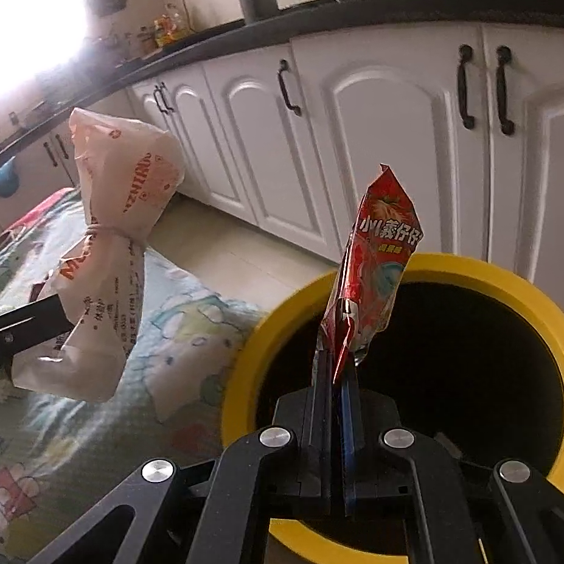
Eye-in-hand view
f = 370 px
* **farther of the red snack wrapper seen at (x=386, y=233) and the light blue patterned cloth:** light blue patterned cloth
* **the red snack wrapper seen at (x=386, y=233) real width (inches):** 1
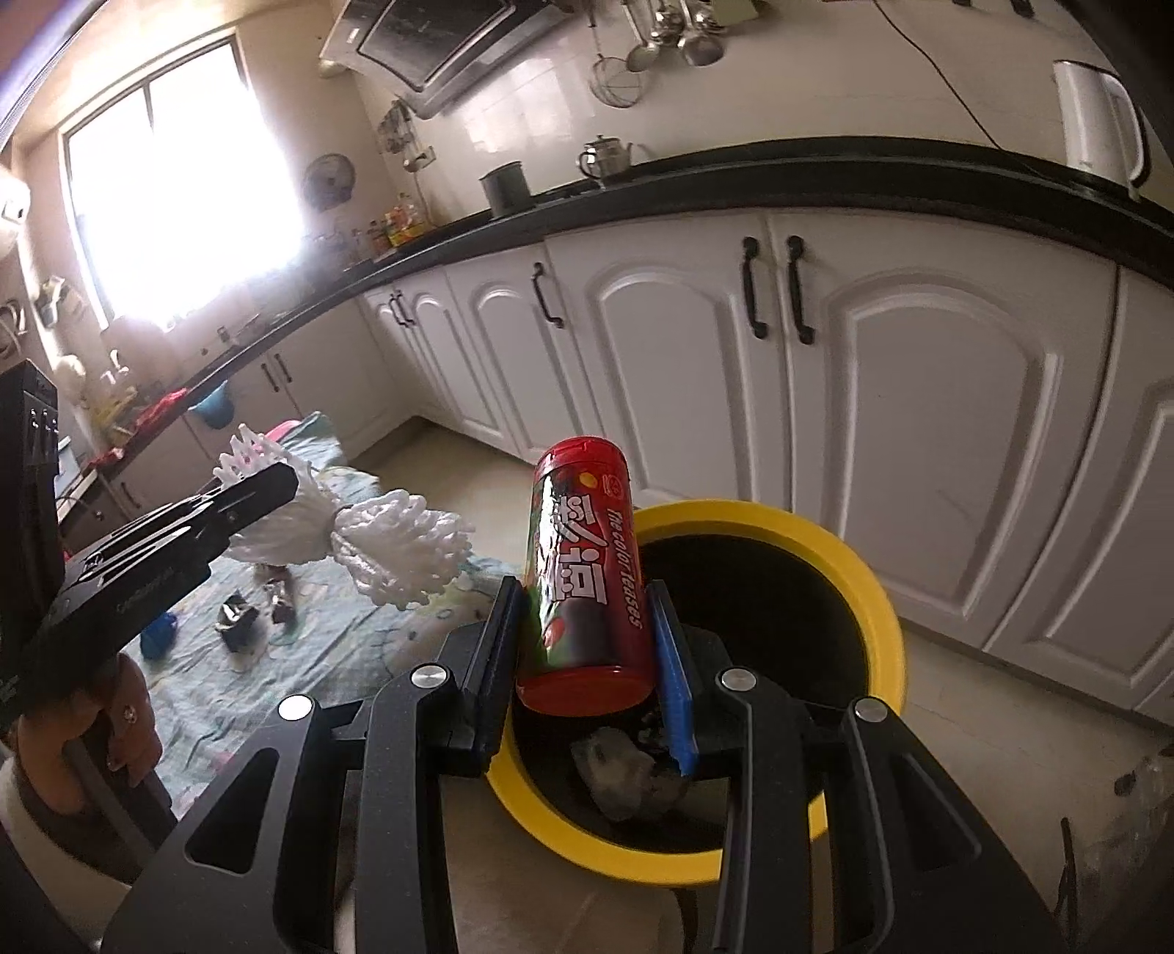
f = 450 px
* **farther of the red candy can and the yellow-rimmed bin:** yellow-rimmed bin
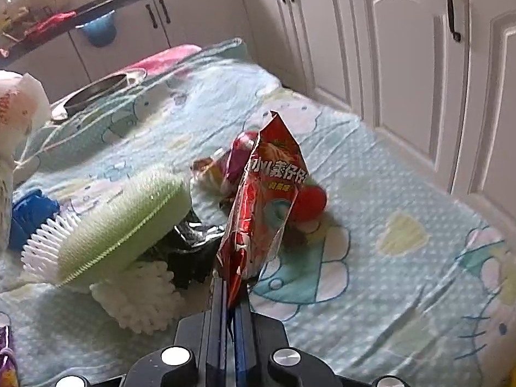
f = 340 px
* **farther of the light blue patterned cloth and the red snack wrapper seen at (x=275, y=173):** light blue patterned cloth
